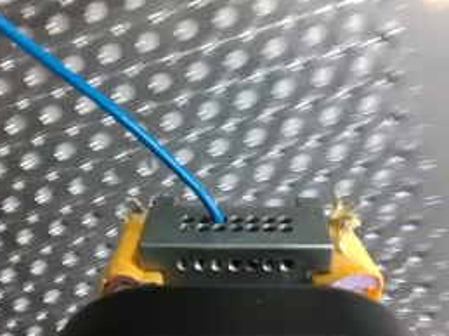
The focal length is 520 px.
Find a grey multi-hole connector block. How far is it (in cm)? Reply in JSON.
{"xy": [269, 246], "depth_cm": 11.7}
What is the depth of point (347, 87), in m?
0.267
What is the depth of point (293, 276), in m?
0.121
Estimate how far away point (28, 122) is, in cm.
27.8
